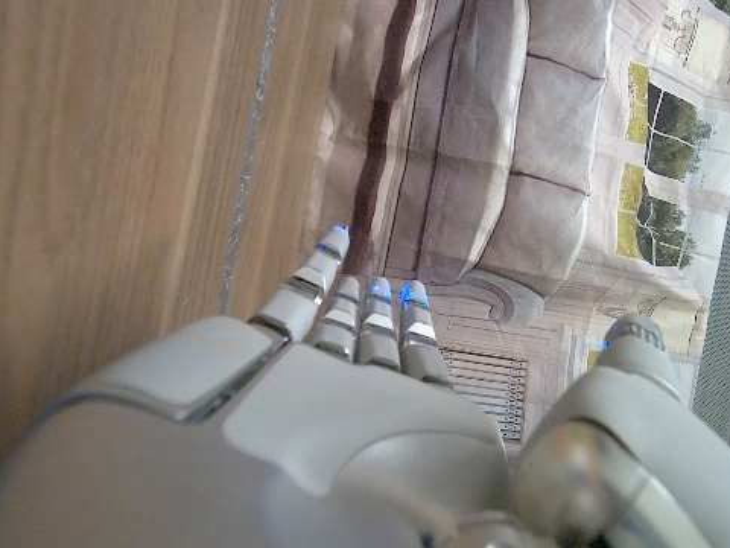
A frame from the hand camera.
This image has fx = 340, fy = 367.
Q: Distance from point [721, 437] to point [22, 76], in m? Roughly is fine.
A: 1.72 metres
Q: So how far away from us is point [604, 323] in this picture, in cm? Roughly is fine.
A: 58 centimetres
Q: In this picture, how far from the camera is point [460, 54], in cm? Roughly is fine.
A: 54 centimetres
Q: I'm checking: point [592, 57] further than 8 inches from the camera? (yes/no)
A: yes
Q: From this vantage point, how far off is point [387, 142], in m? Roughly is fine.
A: 0.55 metres
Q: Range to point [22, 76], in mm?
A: 132 millimetres
